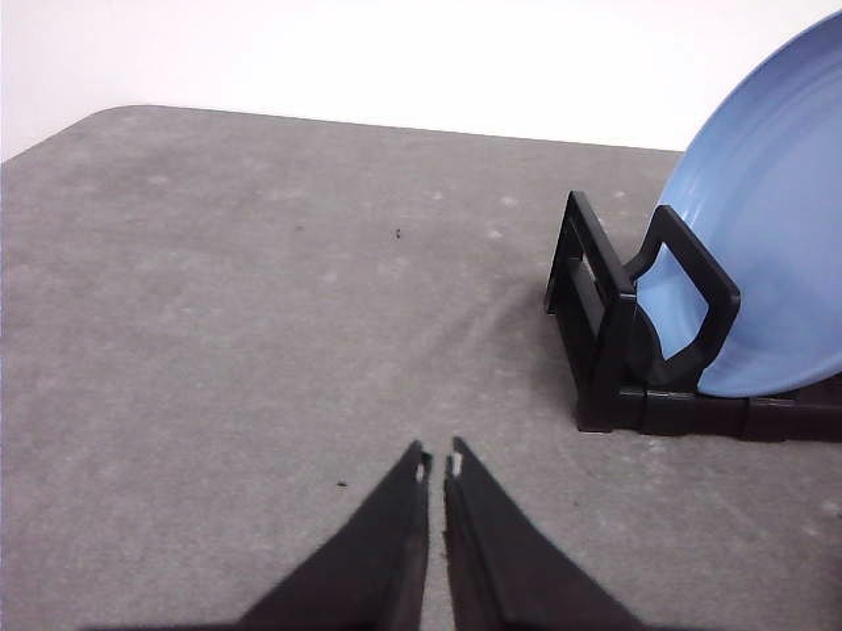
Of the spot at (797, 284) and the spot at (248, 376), the spot at (797, 284) is higher.
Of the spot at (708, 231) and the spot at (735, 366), the spot at (708, 231) is higher.
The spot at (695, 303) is 4 cm above the table.
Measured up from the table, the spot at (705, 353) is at 4 cm.
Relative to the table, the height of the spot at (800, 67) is 16 cm.
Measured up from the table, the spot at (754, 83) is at 14 cm.
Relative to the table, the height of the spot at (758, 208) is 9 cm.
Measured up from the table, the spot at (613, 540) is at 0 cm.
